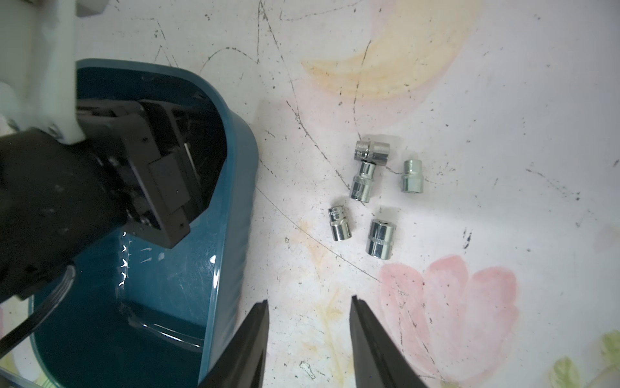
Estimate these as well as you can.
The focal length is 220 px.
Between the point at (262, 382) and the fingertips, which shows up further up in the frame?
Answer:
the fingertips
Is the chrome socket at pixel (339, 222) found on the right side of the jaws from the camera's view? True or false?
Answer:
true
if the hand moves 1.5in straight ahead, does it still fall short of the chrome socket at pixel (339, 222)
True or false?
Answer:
true
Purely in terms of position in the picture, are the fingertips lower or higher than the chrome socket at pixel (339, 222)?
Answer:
lower
